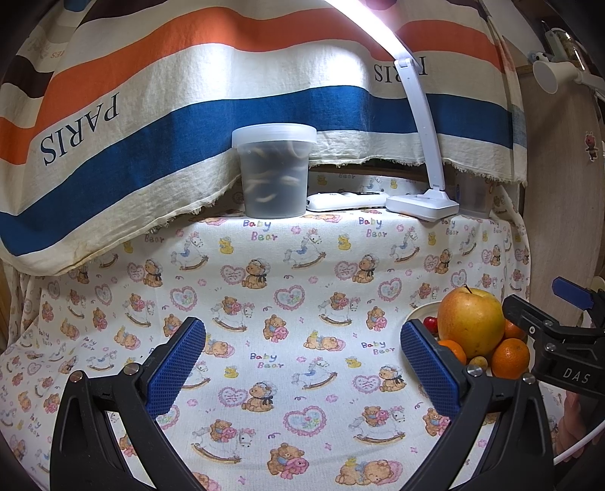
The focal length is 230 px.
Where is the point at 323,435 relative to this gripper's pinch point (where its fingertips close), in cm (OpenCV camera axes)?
(1.9, 11.6, 1.6)

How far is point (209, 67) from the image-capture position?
180 mm

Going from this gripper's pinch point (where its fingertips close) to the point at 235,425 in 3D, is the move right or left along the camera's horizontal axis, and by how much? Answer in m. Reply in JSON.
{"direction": "left", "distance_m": 0.057}

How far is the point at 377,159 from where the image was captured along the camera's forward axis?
1.210 feet

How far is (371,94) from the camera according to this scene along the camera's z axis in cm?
30.0

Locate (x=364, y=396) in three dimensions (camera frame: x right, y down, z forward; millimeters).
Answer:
(61, 138, 186)

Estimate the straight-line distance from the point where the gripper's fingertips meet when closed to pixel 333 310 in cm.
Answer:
16.7

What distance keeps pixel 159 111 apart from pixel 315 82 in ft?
0.659

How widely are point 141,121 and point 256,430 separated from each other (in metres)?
0.316

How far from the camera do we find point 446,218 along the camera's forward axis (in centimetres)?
29.1

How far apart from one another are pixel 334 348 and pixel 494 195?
1.436 feet

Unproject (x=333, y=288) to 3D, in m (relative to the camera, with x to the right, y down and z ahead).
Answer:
(0.040, 0.044, 0.281)

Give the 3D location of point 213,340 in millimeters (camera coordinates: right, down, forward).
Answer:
(-107, 108, 258)

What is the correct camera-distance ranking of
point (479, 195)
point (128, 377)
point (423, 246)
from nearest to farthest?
point (128, 377) → point (423, 246) → point (479, 195)

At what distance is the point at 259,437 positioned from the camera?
0.472ft

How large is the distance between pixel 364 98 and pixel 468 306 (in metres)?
0.295

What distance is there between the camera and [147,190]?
192mm

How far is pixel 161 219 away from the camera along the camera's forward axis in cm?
21.0

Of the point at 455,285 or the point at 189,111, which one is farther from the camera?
the point at 455,285

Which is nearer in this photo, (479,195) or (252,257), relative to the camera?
(252,257)

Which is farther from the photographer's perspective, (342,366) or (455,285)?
(455,285)

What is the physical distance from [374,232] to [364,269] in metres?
0.048

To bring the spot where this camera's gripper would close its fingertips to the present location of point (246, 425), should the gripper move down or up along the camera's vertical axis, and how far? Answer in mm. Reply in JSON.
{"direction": "down", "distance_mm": 114}

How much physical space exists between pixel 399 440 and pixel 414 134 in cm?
39.2

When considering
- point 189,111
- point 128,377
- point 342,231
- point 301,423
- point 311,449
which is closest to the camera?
point 128,377

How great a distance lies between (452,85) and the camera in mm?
216

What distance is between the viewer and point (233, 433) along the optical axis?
0.144m
